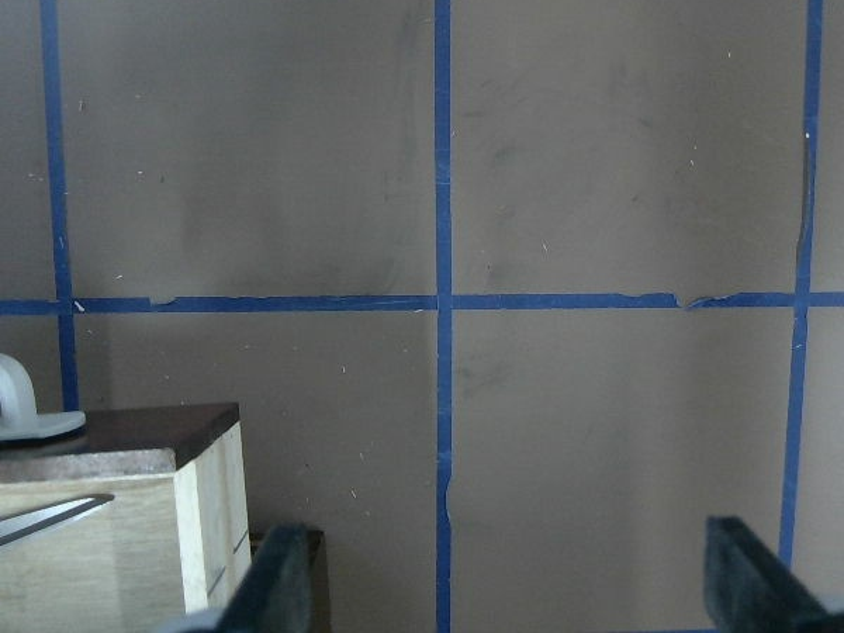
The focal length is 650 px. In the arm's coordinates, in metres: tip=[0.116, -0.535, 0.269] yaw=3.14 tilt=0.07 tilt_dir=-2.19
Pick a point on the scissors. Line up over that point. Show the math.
Scissors: at (20, 526)
Going straight down, the gripper lands at: (459, 365)
Offset right in the image ~ -0.208 m
Offset up in the image ~ -0.049 m
Image right, in the arm's axes = (cos(yaw), sin(yaw)) = (cos(3.14), sin(3.14)) = (-1.000, 0.002)
Image up, in the arm's axes = (-sin(yaw), cos(yaw)) = (-0.002, -1.000)
Move = offset right * image right + offset up * image up = -0.208 * (-1.000, 0.002) + (-0.049) * (-0.002, -1.000) = (0.208, 0.049) m
Goal = tip + move = (0.116, -0.535) + (0.208, 0.049) = (0.324, -0.486) m
Distance to move = sqrt(0.208**2 + 0.049**2) = 0.214 m
Lined up already (within 0.02 m)? 0.214 >= 0.02, so no
